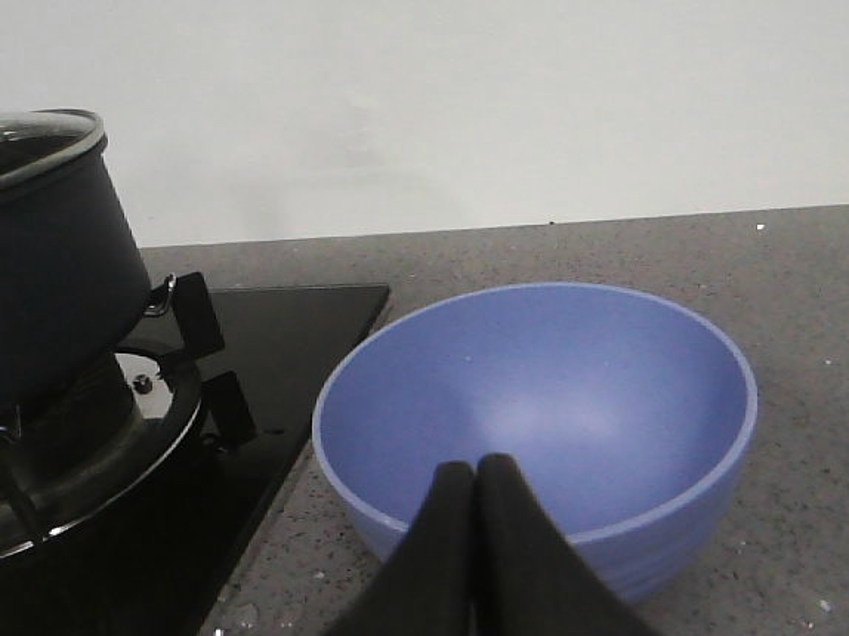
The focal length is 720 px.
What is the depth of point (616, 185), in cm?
55.5
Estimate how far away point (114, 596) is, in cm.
28.1
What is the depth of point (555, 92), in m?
0.527
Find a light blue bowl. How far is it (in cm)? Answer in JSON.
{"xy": [619, 398], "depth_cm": 30.7}
